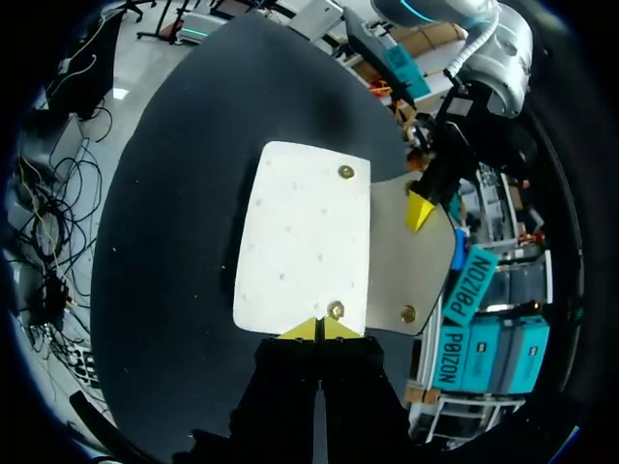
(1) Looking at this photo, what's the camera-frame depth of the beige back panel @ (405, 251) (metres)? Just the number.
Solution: 0.209
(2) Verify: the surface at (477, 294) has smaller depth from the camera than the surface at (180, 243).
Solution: No
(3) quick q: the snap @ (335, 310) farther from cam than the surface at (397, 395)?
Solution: No
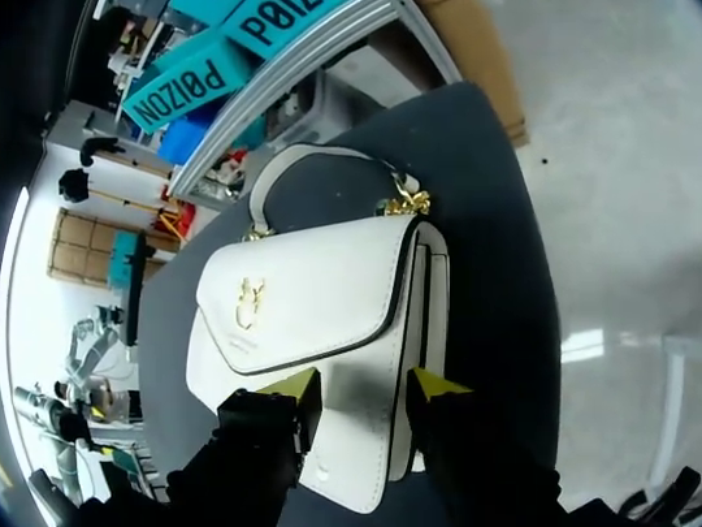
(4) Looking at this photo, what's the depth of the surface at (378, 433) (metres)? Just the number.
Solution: 0.098
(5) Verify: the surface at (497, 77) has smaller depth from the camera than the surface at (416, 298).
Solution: No
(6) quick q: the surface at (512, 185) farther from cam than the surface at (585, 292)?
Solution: No
